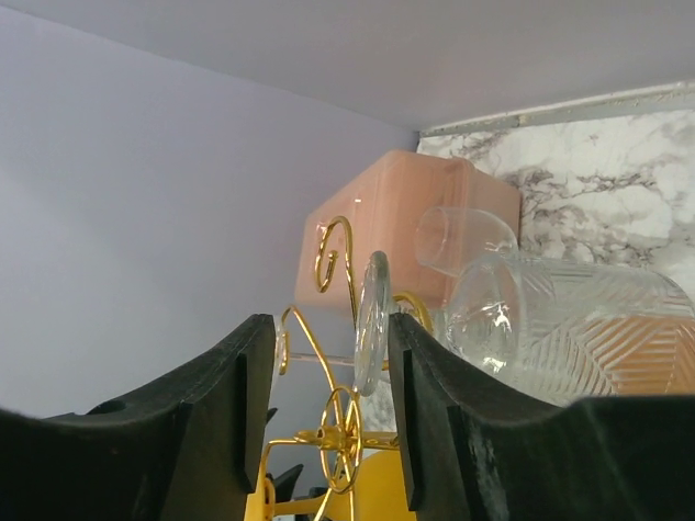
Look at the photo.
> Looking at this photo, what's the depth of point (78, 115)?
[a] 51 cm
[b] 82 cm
[b] 82 cm
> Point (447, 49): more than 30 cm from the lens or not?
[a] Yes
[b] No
[a] Yes
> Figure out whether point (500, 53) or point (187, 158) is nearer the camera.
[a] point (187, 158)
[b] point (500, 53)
[b] point (500, 53)
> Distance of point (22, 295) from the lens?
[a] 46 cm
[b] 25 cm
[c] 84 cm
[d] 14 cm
[c] 84 cm
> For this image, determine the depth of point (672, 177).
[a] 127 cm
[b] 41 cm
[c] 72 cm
[b] 41 cm
